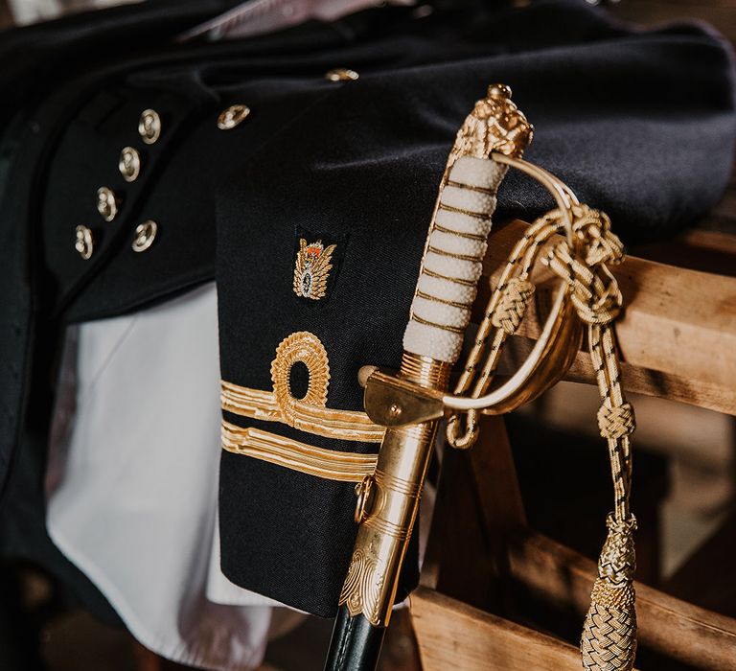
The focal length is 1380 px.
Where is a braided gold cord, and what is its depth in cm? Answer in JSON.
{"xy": [612, 412], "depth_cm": 68.4}
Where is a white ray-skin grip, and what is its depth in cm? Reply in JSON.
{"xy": [453, 260], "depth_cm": 68.4}
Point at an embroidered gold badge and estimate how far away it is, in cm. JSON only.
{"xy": [312, 269], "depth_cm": 77.6}
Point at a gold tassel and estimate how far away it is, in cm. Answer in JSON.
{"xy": [612, 604], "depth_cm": 69.2}
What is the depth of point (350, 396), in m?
0.766
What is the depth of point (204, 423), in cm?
96.8
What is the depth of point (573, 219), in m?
0.668
